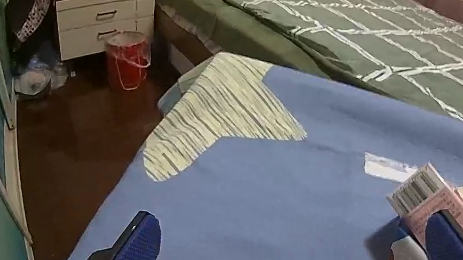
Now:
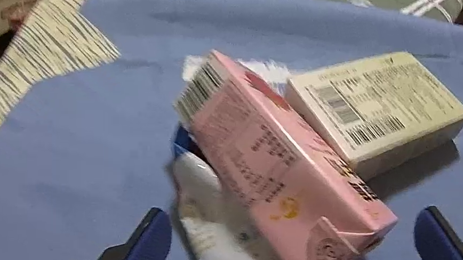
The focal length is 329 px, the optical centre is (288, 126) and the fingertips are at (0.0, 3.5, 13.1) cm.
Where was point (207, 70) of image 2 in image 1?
[424, 176]
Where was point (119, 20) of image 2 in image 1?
[302, 103]
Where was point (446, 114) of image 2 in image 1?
out of view
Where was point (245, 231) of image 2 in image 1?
out of view
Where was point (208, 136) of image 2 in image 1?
[423, 225]
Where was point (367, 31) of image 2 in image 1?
out of view
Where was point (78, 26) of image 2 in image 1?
[263, 96]
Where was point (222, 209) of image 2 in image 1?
out of view
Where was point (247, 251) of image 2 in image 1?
out of view
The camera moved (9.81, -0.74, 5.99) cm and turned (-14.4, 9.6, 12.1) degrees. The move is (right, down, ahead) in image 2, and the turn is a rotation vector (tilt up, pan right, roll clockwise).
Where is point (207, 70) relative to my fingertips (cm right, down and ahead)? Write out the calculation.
In image 1: (424, 176)
Lens distortion: too large to triangulate
Depth by eye ≈ 16.4 cm
Right of the camera ≈ -4.2 cm
Down from the camera ≈ -2.9 cm
From the fingertips = (right, down, depth) - fingertips = (-4.2, -2.9, 16.4) - (0.0, 3.5, 13.1) = (-4.2, -6.4, 3.3) cm
Between the fingers? no
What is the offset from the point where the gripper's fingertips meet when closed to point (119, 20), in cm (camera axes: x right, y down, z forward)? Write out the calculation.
In image 1: (302, 103)
Lens distortion: too large to triangulate
Depth by eye ≈ 25.6 cm
Right of the camera ≈ -15.2 cm
Down from the camera ≈ -9.5 cm
From the fingertips = (right, down, depth) - fingertips = (-15.2, -9.5, 25.6) - (0.0, 3.5, 13.1) = (-15.2, -13.0, 12.5) cm
Between the fingers? no
